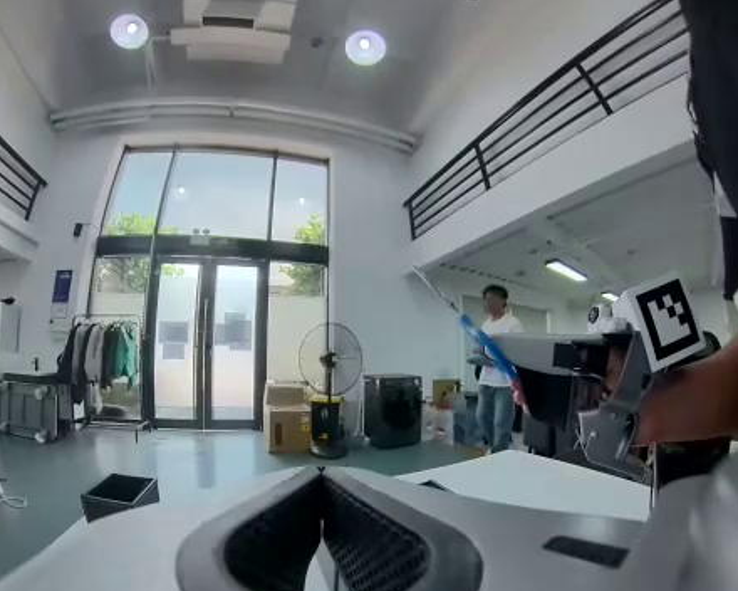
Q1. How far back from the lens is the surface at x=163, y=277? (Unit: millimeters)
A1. 2946 millimeters.

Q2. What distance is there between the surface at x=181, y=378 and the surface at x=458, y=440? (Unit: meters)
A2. 4.000 meters.

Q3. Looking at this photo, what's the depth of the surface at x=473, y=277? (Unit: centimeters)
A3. 506.7 centimeters.

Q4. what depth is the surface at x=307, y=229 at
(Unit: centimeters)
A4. 408.0 centimeters.

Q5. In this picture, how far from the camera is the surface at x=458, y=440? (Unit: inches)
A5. 124.3 inches.

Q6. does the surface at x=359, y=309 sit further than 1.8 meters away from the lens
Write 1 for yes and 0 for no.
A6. 1

